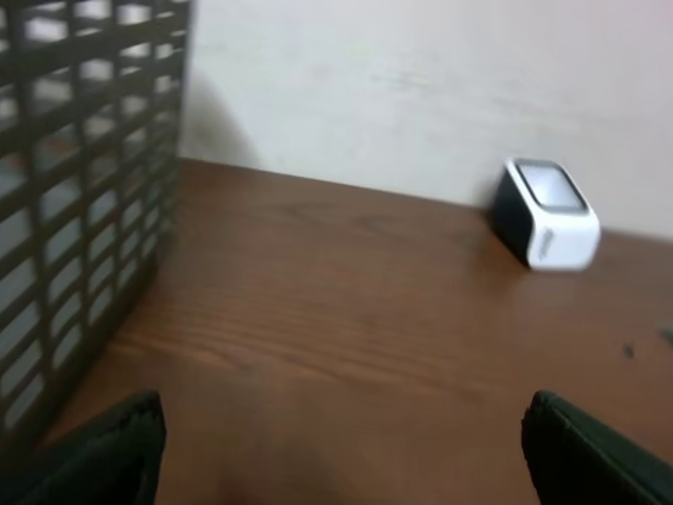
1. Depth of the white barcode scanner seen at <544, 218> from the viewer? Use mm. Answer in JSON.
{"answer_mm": 488}
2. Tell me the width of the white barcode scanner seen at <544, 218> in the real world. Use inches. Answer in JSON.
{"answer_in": 4.5}
